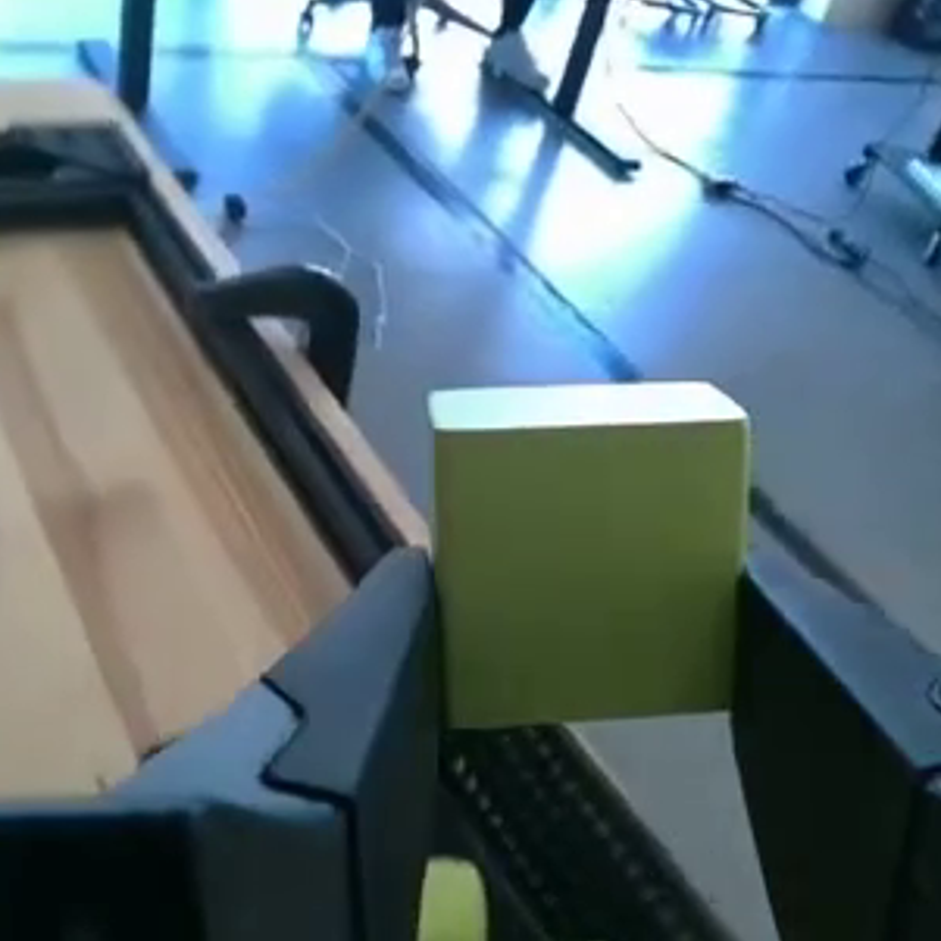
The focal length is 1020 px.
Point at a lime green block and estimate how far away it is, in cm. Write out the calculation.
Pixel: (589, 473)
Endpoints: (587, 385), (600, 716)
Size in pixels = sqrt((600 - 587)^2 + (716 - 385)^2) = 331 px
Physical size: about 3.5 cm
Distance from the camera = focal length * physical size / size in pixels = 1020 * 3.5 / 331 = 10.8 cm
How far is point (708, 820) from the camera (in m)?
1.41
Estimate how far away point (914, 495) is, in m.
2.23
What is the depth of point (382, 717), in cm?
7.0
